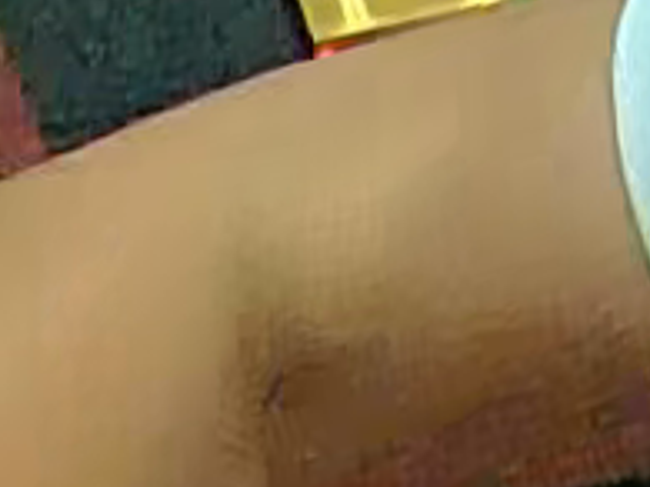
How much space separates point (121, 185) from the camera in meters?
0.30

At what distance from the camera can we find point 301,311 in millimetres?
304

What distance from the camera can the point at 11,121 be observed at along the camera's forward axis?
3.904 ft

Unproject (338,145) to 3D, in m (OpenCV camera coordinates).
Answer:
(0.002, -0.016, 0.305)

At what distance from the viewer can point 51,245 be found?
0.985ft

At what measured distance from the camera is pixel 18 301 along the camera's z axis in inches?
11.72

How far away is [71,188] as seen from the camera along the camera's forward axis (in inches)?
12.08

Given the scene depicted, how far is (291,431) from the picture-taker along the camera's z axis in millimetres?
310

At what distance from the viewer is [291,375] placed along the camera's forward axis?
306 mm

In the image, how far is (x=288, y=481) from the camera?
12.30 inches
